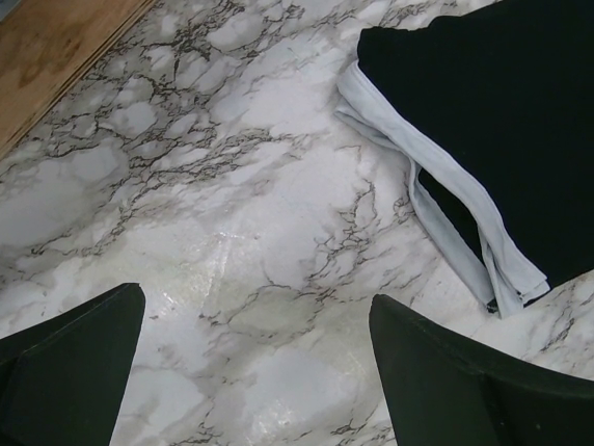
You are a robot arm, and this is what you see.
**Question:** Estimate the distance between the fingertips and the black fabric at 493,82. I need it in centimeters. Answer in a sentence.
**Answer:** The black fabric at 493,82 lies roughly 24.1 cm from the fingertips.

